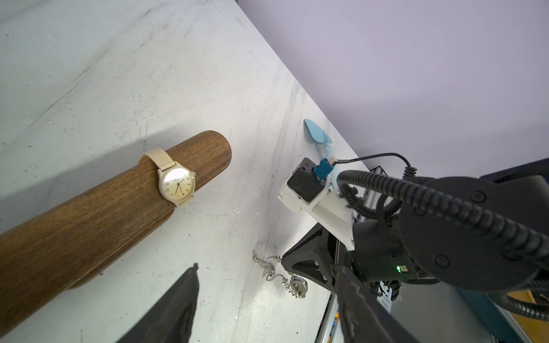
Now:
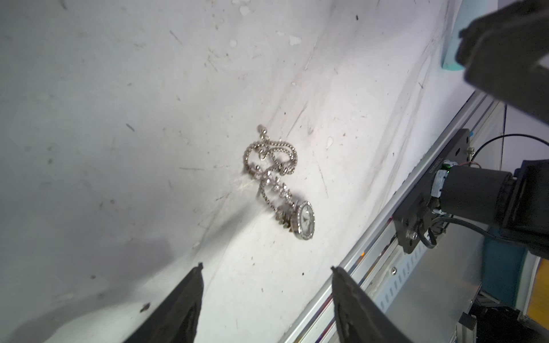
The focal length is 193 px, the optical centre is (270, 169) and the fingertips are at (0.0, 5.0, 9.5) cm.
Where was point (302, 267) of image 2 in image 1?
[295, 327]
